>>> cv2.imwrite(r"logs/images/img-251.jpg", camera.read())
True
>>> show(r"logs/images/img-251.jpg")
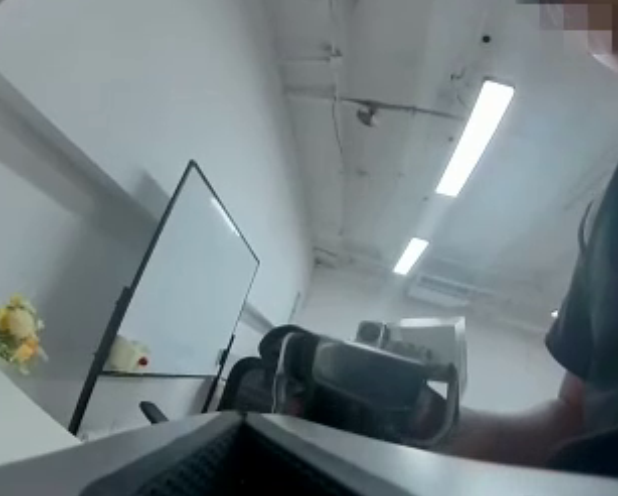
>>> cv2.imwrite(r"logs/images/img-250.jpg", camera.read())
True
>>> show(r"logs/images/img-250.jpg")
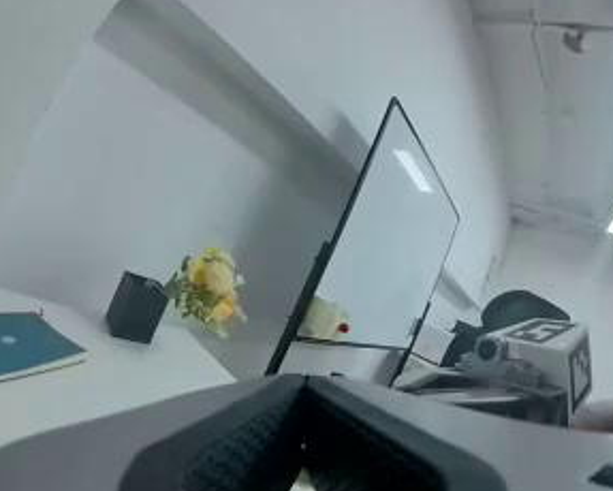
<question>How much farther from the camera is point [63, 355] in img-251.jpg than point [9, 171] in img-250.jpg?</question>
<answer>51.6 cm</answer>
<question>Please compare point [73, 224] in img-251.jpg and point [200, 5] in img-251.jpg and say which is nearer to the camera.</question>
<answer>point [73, 224] in img-251.jpg</answer>
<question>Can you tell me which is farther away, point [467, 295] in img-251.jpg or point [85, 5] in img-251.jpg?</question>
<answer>point [467, 295] in img-251.jpg</answer>
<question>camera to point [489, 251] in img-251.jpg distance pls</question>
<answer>about 444.3 cm</answer>
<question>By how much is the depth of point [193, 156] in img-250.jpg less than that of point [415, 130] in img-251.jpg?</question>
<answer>195.0 cm</answer>
